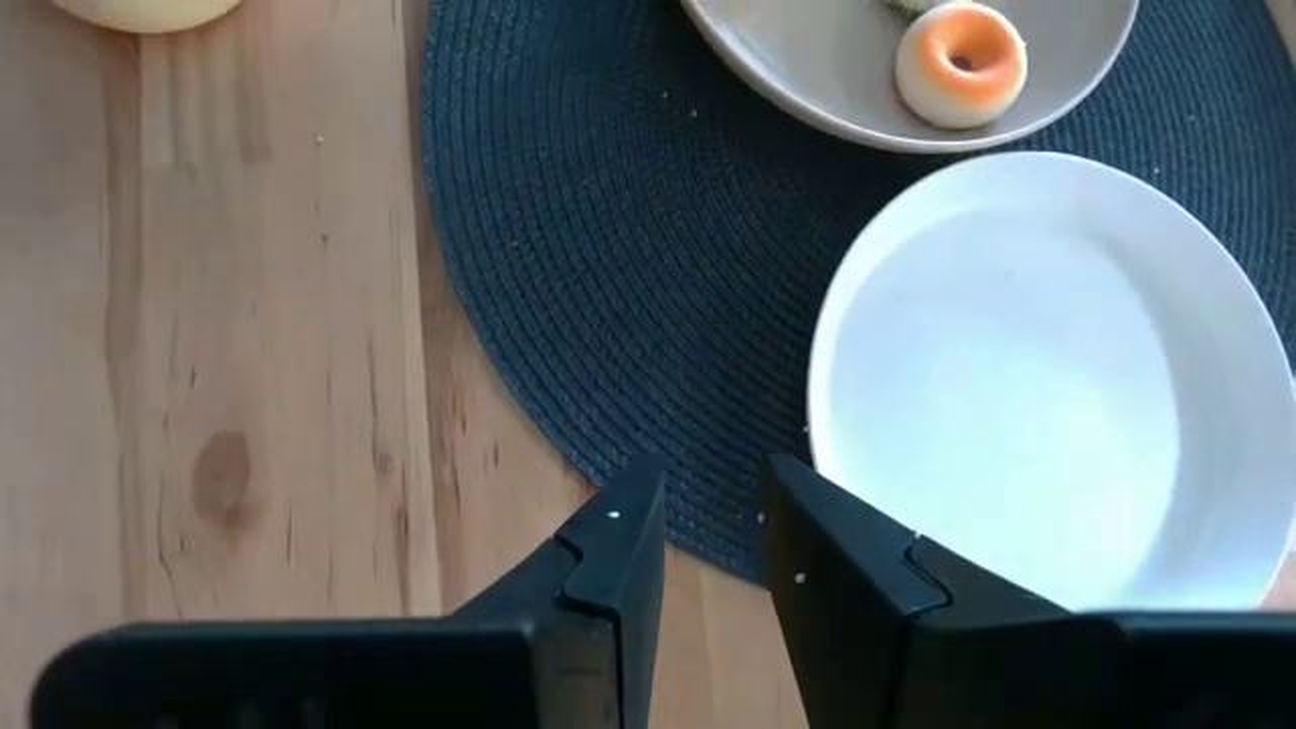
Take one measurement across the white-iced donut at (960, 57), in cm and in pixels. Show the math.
True span ≈ 4.8 cm
Opposite edges: (896, 64), (1025, 64)
Span in the image = 1025 − 896 = 129 px
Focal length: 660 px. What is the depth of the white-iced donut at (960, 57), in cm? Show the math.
Distance = focal length × true span / span in the image = 660 × 4.8 / 129 = 24.6 cm
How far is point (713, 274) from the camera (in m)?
0.244
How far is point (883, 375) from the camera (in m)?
0.245
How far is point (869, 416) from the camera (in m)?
0.242
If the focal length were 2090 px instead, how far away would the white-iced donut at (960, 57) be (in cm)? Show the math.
Distance = focal length × true span / span in the image = 2090 × 4.8 / 129 = 77.8 cm
